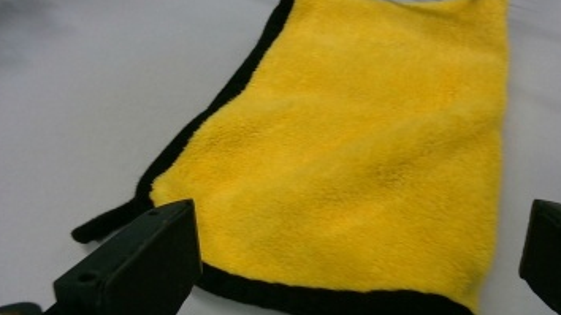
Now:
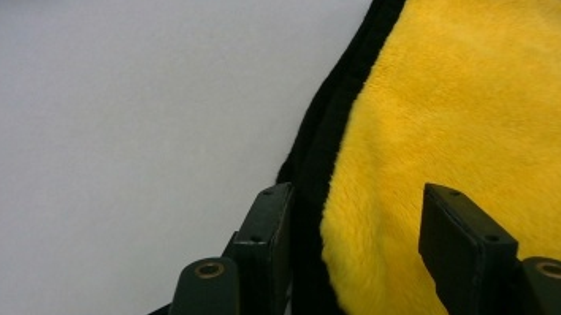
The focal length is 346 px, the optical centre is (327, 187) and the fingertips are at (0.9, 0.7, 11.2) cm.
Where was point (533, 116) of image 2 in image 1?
[372, 86]
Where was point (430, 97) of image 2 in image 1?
[296, 86]
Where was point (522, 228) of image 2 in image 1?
[348, 158]
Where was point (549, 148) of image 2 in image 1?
[382, 106]
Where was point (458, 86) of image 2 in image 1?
[318, 74]
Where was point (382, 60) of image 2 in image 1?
[262, 67]
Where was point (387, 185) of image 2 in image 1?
[256, 145]
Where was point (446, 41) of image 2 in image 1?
[312, 47]
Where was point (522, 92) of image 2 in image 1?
[364, 72]
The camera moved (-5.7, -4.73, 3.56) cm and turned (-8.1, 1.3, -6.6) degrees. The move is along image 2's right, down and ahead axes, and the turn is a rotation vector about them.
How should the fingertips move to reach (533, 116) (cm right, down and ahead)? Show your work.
Match in image 1: (372, 86)
Lens distortion: small
Corrected for the turn = (372, 86) rotated by (8.1, -1.3, 6.6) degrees = (381, 37)
Shift in x = 381 − 533 = -152 px
Pixels from centre = 381 − 327 = 54 px
Depth = (focal length × move right − pixels from centre × move ahead) ÷ shift = (346 × (-5.7) − 54 × 3.56) ÷ (-152) = (-1972.2 − 192.24) ÷ (-152) = -2164.44 ÷ (-152) = 14.2 cm
Right of the camera = (x − centre x) × depth ÷ focal length = (533 − 327) × 14.2 ÷ 346 = 8.5 cm
Down from the camera = (y − centre y) × depth ÷ focal length = (116 − 187) × 14.2 ÷ 346 = -2.9 cm
Offset = (right, down, depth) − fingertips = (8.5, -2.9, 14.2) − (0.9, 0.7, 11.2) = (7.6, -3.6, 3.0) cm
Between the fingers? no
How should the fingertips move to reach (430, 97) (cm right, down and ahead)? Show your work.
Match in image 1: (296, 86)
Lens distortion: small
Corrected for the turn = (296, 86) rotated by (8.1, -1.3, 6.6) degrees = (302, 26)
Shift in x = 302 − 430 = -128 px
Pixels from centre = 302 − 327 = -25 px
Depth = (focal length × move right − pixels from centre × move ahead) ÷ shift = (346 × (-5.7) − (-25) × 3.56) ÷ (-128) = (-1972.2 − (-89)) ÷ (-128) = -1883.2 ÷ (-128) = 14.7 cm
Right of the camera = (x − centre x) × depth ÷ focal length = (430 − 327) × 14.7 ÷ 346 = 4.4 cm
Down from the camera = (y − centre y) × depth ÷ focal length = (97 − 187) × 14.7 ÷ 346 = -3.8 cm
Offset = (right, down, depth) − fingertips = (4.4, -3.8, 14.7) − (0.9, 0.7, 11.2) = (3.5, -4.5, 3.5) cm
Between the fingers? no
